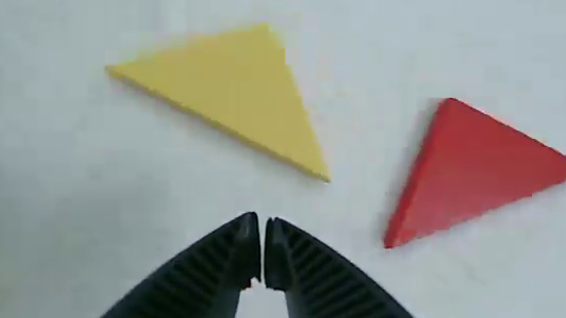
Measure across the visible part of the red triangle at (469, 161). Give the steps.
True size ≈ 4.9 cm
Opposite edges: (445, 98), (488, 211)
Size in pixels = √((488 - 445)² + (211 - 98)²) = 121 px
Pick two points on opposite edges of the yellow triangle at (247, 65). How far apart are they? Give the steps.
True size ≈ 4.8 cm
Opposite edges: (216, 127), (268, 25)
Size in pixels = √((268 - 216)² + (127 - 25)²) = 114 px
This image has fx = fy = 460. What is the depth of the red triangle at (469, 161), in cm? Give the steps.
Depth = focal length · true size / size in pixels = 460 · 4.9 / 121 = 18.6 cm
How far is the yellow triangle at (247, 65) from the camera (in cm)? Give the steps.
Depth = focal length · true size / size in pixels = 460 · 4.8 / 114 = 19.4 cm
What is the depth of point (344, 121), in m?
0.194
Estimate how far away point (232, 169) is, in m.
0.188
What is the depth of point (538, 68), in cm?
20.4
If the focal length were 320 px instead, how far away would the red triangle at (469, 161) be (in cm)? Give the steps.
Depth = focal length · true size / size in pixels = 320 · 4.9 / 121 = 13.0 cm
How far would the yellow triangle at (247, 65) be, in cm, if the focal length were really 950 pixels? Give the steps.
Depth = focal length · true size / size in pixels = 950 · 4.8 / 114 = 40.0 cm
